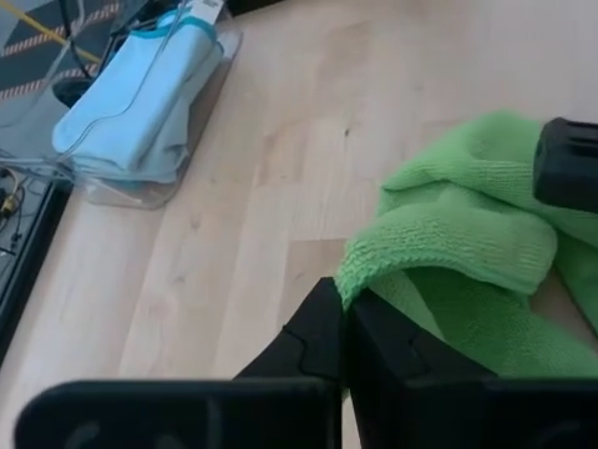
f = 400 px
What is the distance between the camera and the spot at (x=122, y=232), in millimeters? 398
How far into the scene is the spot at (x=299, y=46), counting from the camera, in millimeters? 397
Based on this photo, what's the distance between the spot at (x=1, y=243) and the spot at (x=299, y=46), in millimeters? 2432
